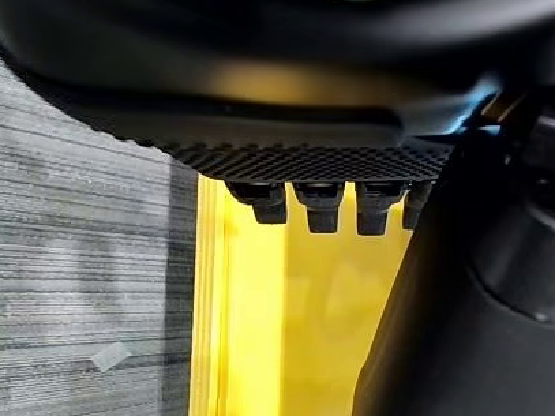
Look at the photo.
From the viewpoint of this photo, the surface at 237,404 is forty-five centimetres away.
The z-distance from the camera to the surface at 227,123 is seven centimetres.
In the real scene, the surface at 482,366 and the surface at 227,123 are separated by six centimetres, point to point.
